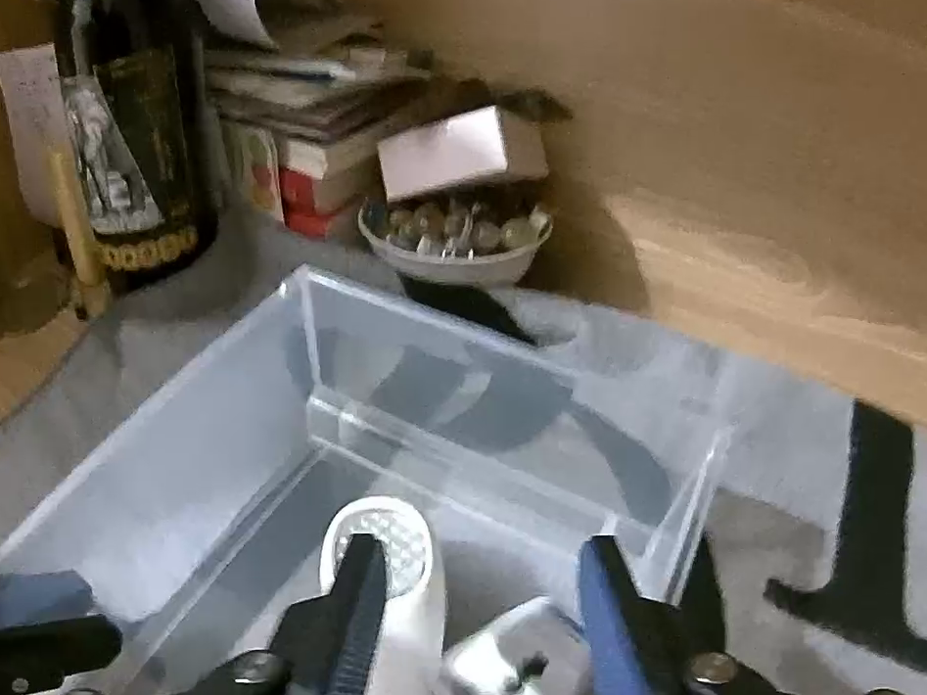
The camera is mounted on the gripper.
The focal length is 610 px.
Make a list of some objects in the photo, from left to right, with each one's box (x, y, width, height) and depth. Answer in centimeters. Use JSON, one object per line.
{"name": "stack of papers", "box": [206, 43, 225, 100], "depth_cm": 25.5}
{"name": "white bowl", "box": [357, 208, 196, 78], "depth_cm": 30.3}
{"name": "small white box", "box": [378, 106, 170, 95], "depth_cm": 27.4}

